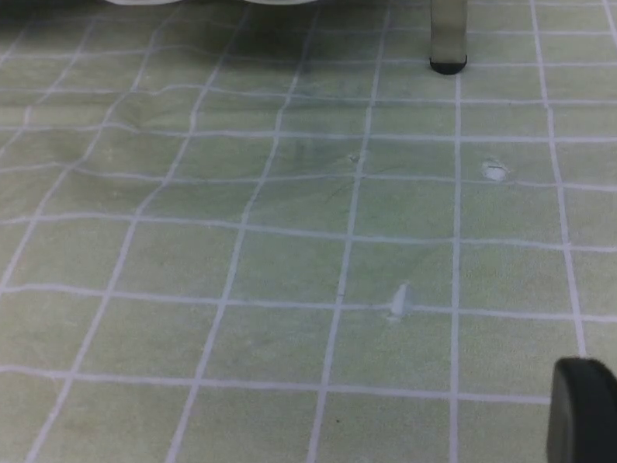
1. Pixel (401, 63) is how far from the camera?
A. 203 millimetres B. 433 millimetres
B
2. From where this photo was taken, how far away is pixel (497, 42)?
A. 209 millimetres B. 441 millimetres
B
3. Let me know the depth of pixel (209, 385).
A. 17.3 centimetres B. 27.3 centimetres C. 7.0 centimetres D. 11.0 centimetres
B
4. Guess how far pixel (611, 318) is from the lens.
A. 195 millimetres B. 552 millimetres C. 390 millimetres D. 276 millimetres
D
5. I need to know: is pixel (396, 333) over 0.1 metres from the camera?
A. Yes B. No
A
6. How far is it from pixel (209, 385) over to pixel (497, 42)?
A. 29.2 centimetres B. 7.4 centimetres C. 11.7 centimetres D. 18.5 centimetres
A
